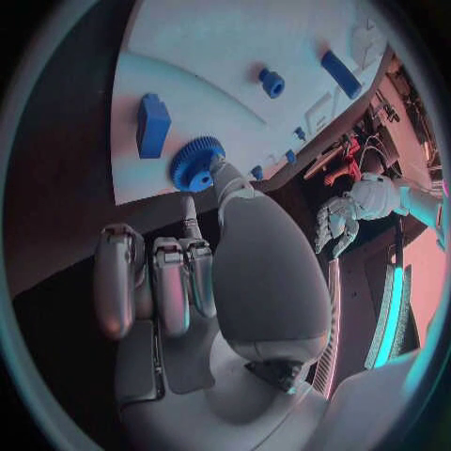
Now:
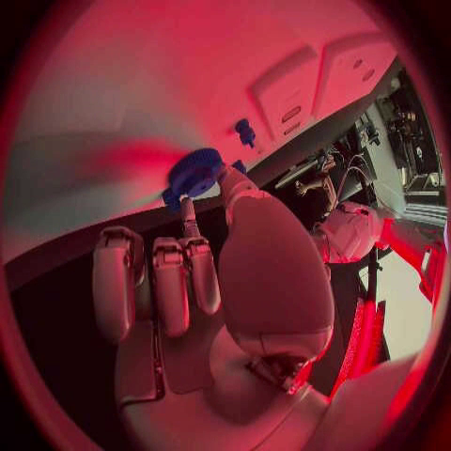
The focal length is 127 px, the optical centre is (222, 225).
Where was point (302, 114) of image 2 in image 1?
[325, 120]
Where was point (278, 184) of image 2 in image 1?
[306, 174]
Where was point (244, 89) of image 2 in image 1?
[302, 117]
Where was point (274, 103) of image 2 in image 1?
[313, 121]
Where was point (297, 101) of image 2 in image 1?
[322, 116]
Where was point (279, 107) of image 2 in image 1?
[315, 121]
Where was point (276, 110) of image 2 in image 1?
[313, 123]
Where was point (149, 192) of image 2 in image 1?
[249, 168]
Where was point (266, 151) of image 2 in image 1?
[304, 144]
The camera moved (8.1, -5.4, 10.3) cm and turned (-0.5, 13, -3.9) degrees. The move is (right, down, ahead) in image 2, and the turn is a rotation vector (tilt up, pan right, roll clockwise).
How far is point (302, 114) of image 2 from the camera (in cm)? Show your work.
In image 1: (325, 120)
Lens distortion: too large to triangulate
Depth by eye: about 10.7 cm
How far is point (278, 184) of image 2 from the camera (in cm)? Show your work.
In image 1: (306, 174)
Lens distortion: too large to triangulate
Depth by eye: about 148.1 cm
